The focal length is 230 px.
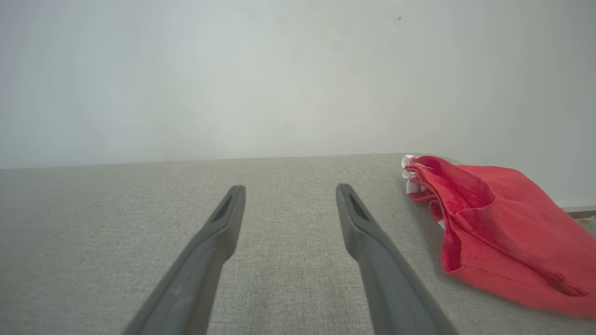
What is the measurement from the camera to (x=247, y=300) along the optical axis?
0.556 feet

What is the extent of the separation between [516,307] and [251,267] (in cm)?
21.0

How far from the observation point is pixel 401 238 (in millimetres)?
220

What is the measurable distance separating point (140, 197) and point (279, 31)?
1.147 feet

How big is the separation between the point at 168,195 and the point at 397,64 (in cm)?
45.2

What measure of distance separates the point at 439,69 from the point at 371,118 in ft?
0.51

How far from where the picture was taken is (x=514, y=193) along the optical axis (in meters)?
0.22

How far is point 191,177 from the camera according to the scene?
315mm

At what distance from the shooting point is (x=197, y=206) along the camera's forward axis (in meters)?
0.26

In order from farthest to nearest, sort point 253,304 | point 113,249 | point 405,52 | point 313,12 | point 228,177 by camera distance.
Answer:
1. point 405,52
2. point 313,12
3. point 228,177
4. point 113,249
5. point 253,304

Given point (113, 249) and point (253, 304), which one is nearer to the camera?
point (253, 304)

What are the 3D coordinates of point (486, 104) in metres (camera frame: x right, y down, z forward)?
(0.402, -0.169, 0.474)

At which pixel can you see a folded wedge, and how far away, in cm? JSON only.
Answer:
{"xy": [503, 223], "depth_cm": 16.5}

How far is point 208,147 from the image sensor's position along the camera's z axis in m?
0.51

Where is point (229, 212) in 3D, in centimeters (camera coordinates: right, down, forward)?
(-2.8, 1.1, 9.2)

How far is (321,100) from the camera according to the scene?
462 mm

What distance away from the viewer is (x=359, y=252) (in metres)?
0.08

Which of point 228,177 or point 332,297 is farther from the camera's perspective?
point 228,177
